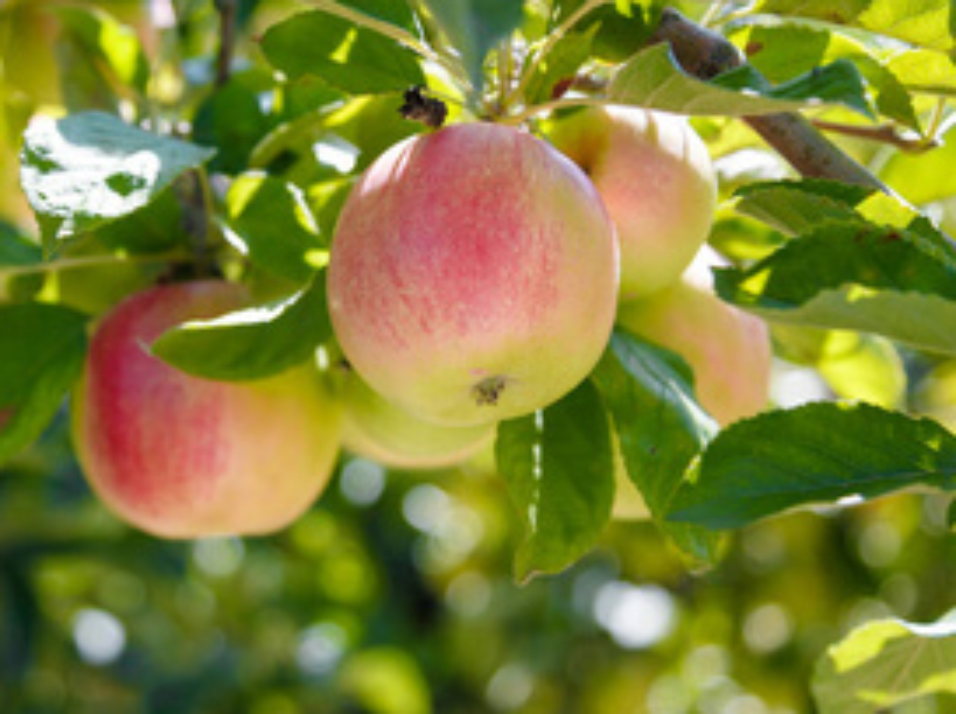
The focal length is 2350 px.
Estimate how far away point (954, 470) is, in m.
0.538
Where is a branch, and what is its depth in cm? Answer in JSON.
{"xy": [772, 124], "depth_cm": 59.6}
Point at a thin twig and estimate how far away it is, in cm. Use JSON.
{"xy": [880, 134], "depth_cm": 64.7}
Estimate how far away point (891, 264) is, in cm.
52.5
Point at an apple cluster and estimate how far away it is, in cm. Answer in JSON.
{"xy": [432, 323], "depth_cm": 54.6}
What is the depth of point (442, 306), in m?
0.546
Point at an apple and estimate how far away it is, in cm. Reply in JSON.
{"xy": [474, 274], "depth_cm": 54.6}
